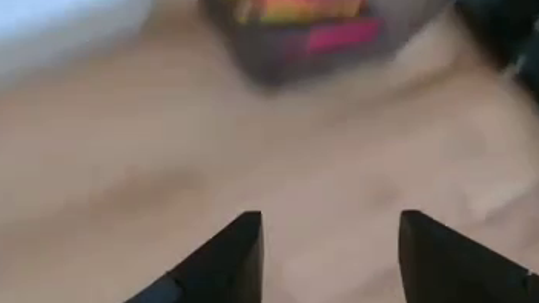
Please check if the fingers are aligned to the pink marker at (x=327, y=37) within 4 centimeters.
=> Yes.
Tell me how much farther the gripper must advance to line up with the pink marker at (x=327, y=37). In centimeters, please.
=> 37.6
